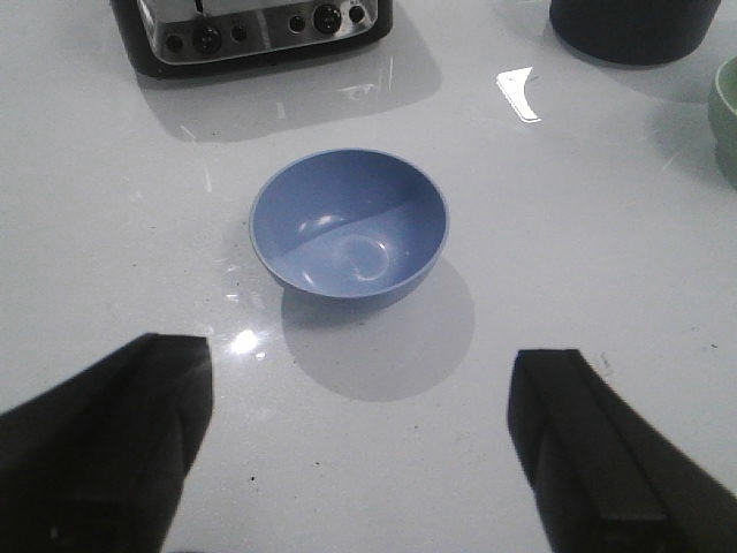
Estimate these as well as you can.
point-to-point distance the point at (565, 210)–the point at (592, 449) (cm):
39.6
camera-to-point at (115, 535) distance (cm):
7.1
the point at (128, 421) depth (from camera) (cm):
8.4
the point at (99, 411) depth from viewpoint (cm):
8.3
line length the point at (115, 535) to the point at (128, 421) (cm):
1.7
